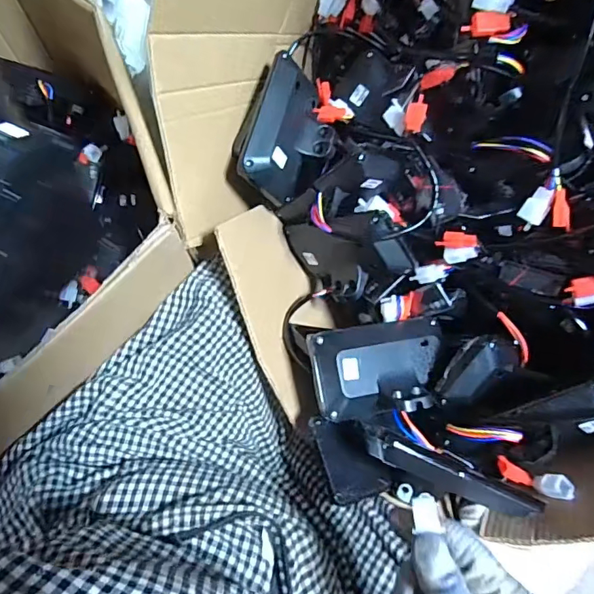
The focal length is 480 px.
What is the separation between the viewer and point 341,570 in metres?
0.45

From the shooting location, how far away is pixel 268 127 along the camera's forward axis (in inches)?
20.53

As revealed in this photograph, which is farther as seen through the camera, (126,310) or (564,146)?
(126,310)

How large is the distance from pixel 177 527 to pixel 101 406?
0.15 m

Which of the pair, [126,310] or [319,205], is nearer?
[319,205]

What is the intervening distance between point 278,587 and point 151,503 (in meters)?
0.12

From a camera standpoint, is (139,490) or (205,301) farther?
(205,301)

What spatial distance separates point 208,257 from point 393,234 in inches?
8.20

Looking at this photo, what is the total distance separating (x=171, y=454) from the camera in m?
0.46

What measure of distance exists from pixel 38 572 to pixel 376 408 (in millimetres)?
348

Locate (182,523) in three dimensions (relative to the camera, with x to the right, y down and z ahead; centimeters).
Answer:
(-9.1, 17.9, 37.6)

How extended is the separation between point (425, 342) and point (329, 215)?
0.573 ft

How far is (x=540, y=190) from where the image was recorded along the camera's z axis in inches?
17.14

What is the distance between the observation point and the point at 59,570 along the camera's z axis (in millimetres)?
225

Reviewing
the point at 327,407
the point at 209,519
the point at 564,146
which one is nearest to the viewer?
the point at 209,519

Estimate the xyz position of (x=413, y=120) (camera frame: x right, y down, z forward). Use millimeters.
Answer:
(117, -179, 489)

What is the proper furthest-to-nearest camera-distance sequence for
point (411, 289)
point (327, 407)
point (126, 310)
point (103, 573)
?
point (126, 310)
point (411, 289)
point (327, 407)
point (103, 573)

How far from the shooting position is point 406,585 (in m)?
0.31

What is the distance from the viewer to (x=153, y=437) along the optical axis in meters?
0.46

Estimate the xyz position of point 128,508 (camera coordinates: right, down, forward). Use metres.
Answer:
(-0.140, 0.176, 0.391)

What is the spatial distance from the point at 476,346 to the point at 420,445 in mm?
114

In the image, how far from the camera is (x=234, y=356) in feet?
1.69

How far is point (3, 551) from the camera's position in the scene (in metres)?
0.22
